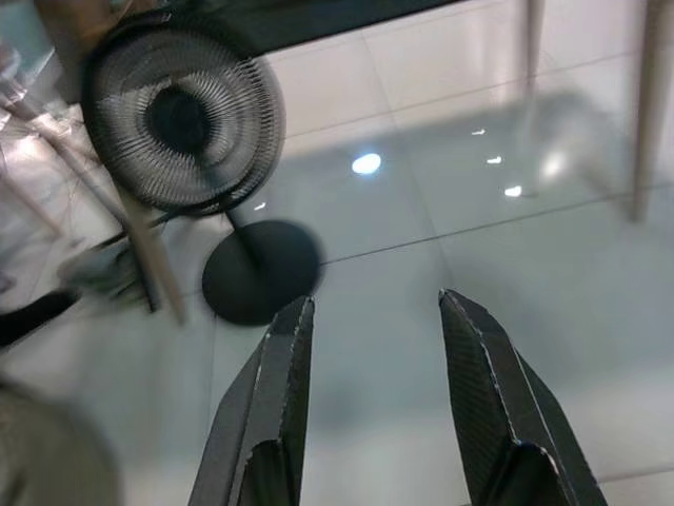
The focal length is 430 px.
**Question:** Give me the difference in range between the spot at pixel (290, 270) and the spot at pixel (140, 80), the first being farther.
**Answer:** The gap is 0.332 m.

**Question:** Looking at this photo, what's the depth of the spot at pixel (626, 255)?
**Answer:** It's about 0.892 m away.

**Question:** How far is the spot at pixel (199, 343) from where the picture was taken?
**Answer:** Depth: 0.968 m.

**Question:** what is distance of the spot at pixel (151, 428) to the camera
**Answer:** That's 0.878 m.

**Question:** Please verify whether the lens is less than 2 m from the spot at pixel (179, 76). (Y/N)
**Answer:** Y

**Question:** At what distance from the camera does the spot at pixel (73, 450) appear?
**Answer:** Depth: 0.761 m.

**Question:** Not the pixel distance, the real one: how far is the spot at pixel (626, 255) from the spot at pixel (290, 270)?
**Answer:** Roughly 0.723 m in a straight line.

**Question:** Let me check the distance from the spot at pixel (140, 80) to the spot at pixel (199, 343).
**Answer:** My estimate is 0.556 m.

